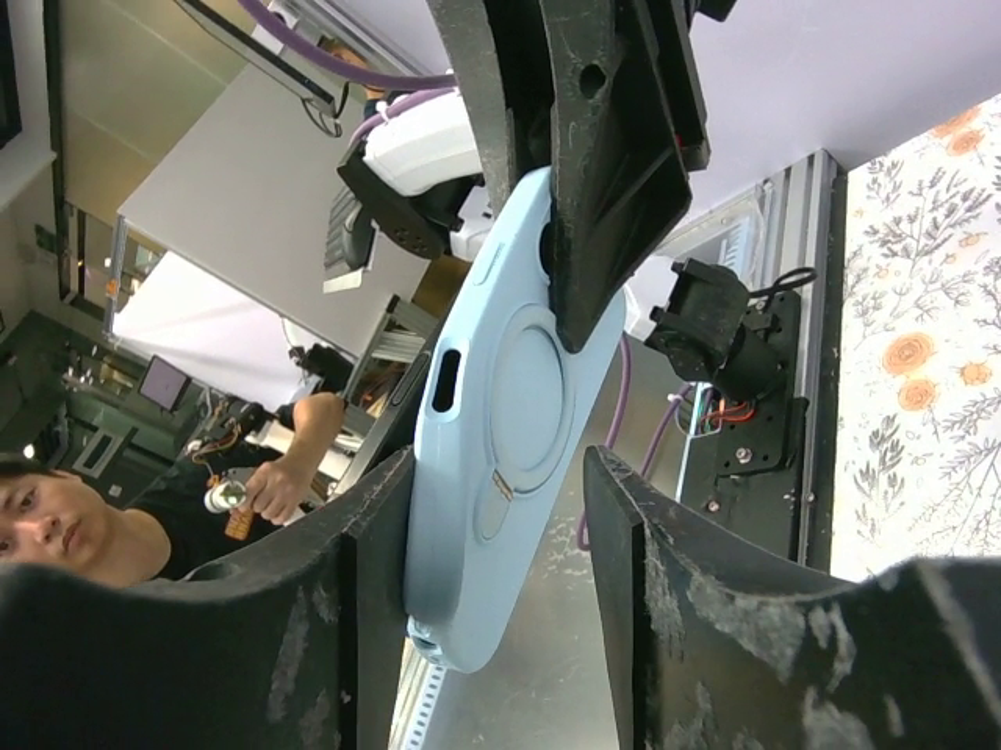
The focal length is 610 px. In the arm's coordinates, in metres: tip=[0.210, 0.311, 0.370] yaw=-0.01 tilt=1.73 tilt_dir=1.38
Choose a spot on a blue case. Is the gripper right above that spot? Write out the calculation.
Blue case: at (509, 399)
Going straight down, the gripper lands at: (499, 461)
Offset right in the image ≈ 0.004 m
Offset up in the image ≈ 0.021 m
Image right, in the arm's axes = (cos(yaw), sin(yaw)) = (cos(-0.01), sin(-0.01)) = (1.000, -0.010)
Image up, in the arm's axes = (-sin(yaw), cos(yaw)) = (0.010, 1.000)
Move = offset right × image right + offset up × image up = 0.004 × (1.000, -0.010) + 0.021 × (0.010, 1.000) = (0.004, 0.021) m
New position = tip + move = (0.210, 0.311) + (0.004, 0.021) = (0.214, 0.332) m
Distance to move = √(0.004² + 0.021²) = 0.021 m
Lined up (within 0.02 m)? 0.021 ≥ 0.02, so no
